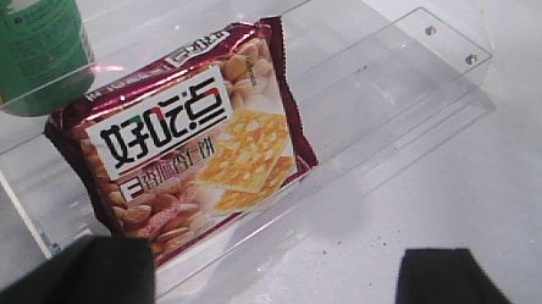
Looking at the picture, what's the actual width of the snack bag at pixel (x=187, y=144)? No need to be exact. Don't use digits.
Thirteen centimetres.

Please tell me the depth of the snack bag at pixel (x=187, y=144) as seen from the camera. No need to be exact. Don't use digits.
Thirty-four centimetres.

